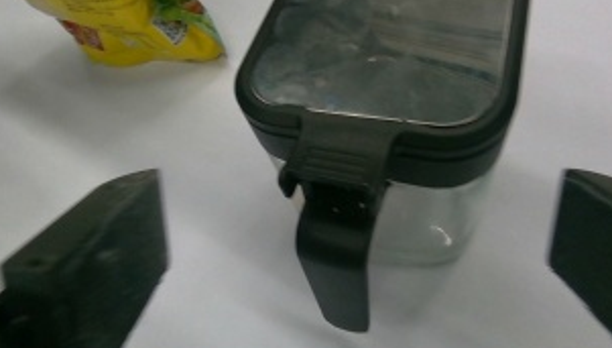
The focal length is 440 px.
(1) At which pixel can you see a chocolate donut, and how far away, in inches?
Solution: chocolate donut not found
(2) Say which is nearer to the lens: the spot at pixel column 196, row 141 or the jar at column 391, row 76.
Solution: the jar at column 391, row 76
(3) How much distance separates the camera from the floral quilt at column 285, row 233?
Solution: not visible
